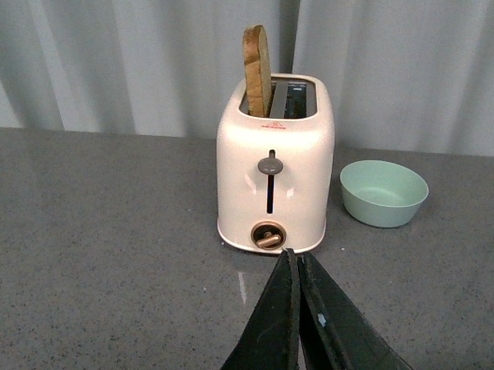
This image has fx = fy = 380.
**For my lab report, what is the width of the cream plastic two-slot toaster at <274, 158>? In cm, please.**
11.8 centimeters

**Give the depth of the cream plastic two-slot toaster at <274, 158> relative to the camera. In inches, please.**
14.0 inches

